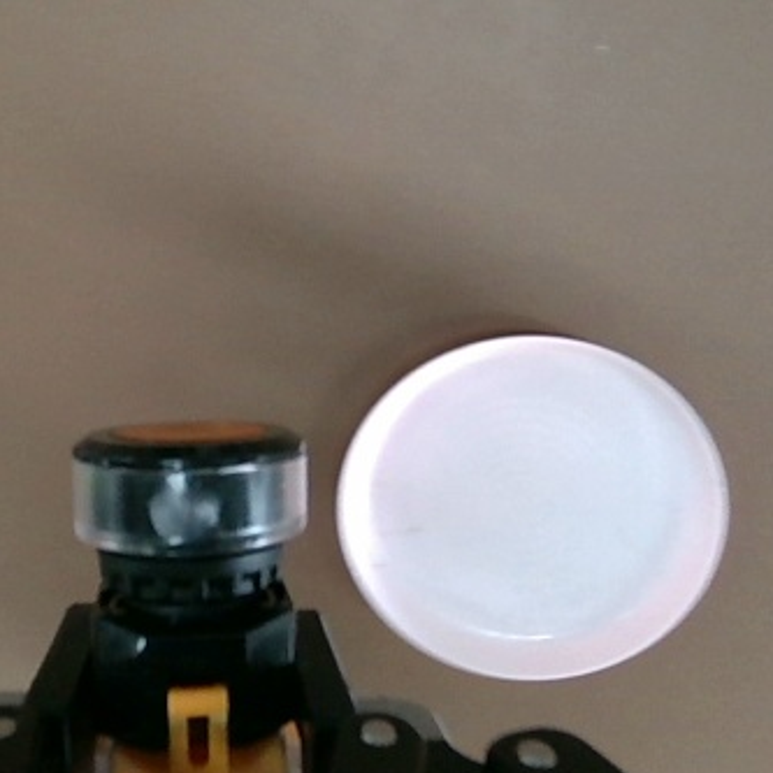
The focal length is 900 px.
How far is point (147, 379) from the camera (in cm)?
48.3
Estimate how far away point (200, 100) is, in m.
0.44
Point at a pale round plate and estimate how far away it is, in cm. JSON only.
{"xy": [532, 500], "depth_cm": 45.8}
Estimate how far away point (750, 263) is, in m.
0.42
